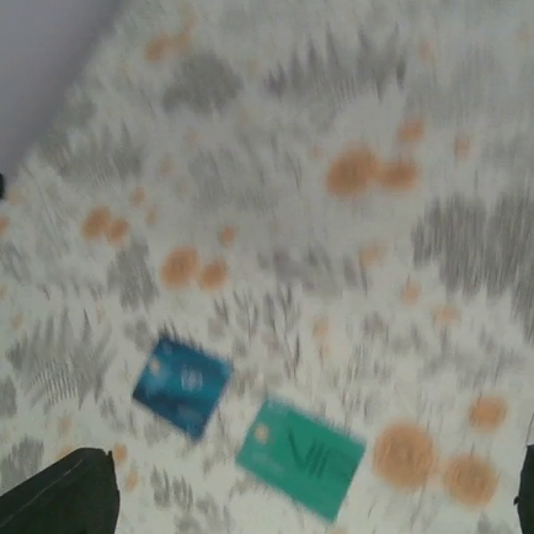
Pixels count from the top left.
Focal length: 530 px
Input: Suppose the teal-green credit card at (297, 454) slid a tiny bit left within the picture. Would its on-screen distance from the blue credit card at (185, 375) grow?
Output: No
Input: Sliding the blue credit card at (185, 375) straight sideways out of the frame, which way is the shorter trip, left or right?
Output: Left
